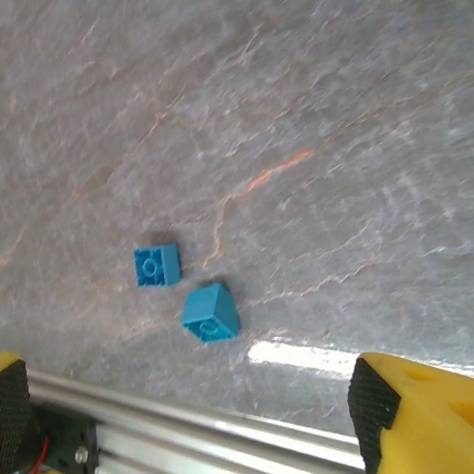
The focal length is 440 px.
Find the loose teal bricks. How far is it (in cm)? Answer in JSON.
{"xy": [157, 265], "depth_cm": 34.7}
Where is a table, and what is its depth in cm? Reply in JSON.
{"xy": [360, 144], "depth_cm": 27.2}
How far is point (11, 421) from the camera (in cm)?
8.6
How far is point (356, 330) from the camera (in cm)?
28.1
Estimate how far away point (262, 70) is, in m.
0.308
